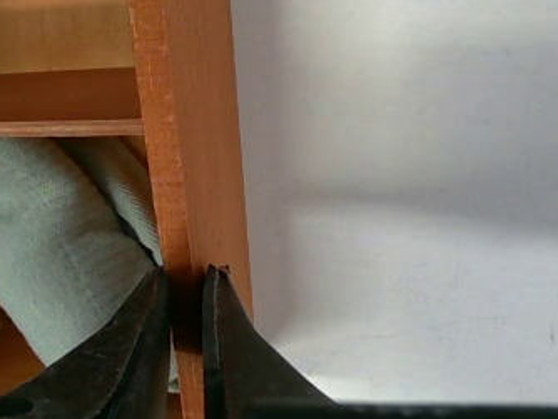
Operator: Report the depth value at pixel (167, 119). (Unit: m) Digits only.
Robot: 0.12
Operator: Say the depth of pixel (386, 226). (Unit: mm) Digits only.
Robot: 174
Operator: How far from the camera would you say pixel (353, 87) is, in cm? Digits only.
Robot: 16
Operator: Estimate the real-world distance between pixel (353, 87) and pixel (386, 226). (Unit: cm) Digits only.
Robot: 4
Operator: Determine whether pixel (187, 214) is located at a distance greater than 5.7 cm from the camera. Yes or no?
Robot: yes
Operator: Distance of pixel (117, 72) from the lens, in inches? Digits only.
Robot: 6
